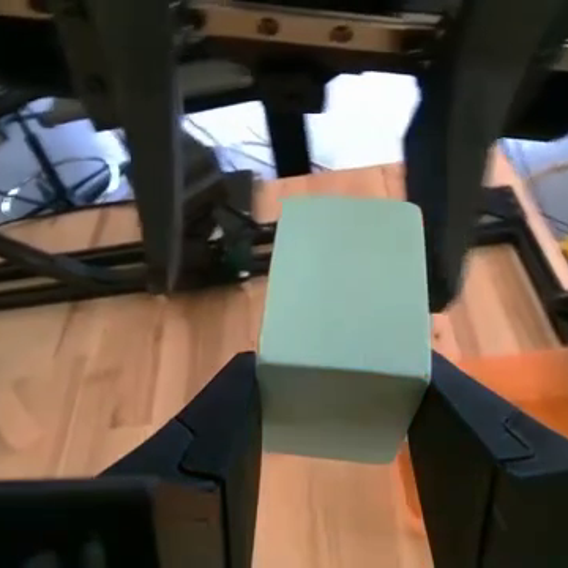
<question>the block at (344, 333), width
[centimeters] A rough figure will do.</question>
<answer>about 3 centimeters</answer>
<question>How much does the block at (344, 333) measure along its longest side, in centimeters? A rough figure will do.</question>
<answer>about 6 centimeters</answer>
